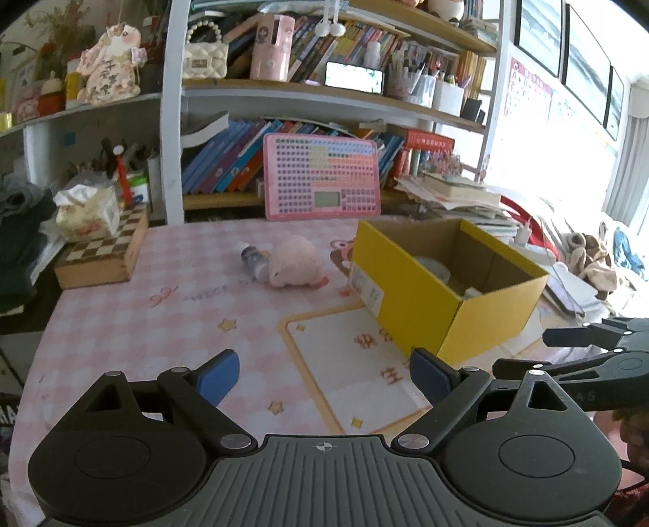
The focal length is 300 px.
As seen in the photo, which lies farther from the camera: point (x=454, y=328) or point (x=92, y=148)?
Point (x=92, y=148).

i need the depth for point (x=171, y=342)
~34.4 centimeters.

Depth of point (x=285, y=297) from the viewer?
~45.6 centimeters.

how far behind point (x=416, y=91), depth-wise, is point (x=452, y=141)?
~25.2 centimeters.

So how far away from us is point (x=502, y=368) in this picture?
~20.0 centimeters.

